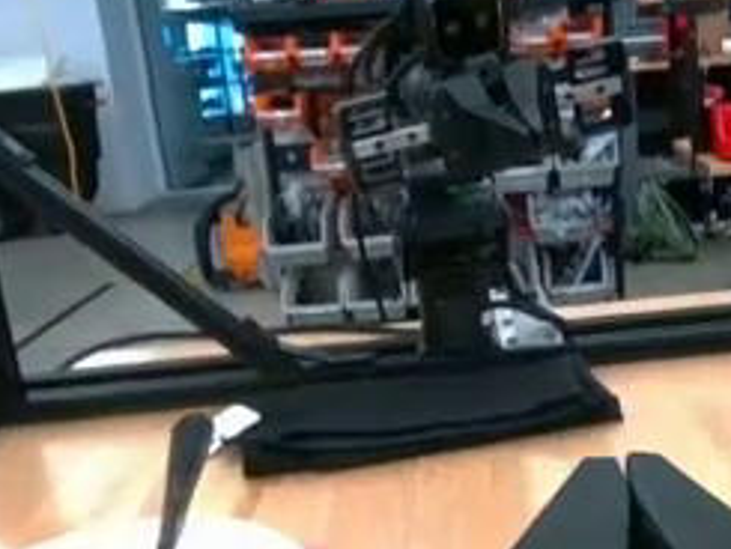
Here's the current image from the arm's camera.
farthest of pixel (135, 129) and pixel (651, 275)	pixel (135, 129)
pixel (308, 535) to pixel (562, 267) straight line	2.02 meters
farther one between pixel (425, 43) and pixel (562, 267)	pixel (562, 267)
depth of pixel (308, 535)	0.54 meters
pixel (168, 37) observed depth	5.47 meters
pixel (472, 76) range from camera	0.58 meters
point-to-point distance pixel (472, 76)–pixel (425, 43)	0.04 meters
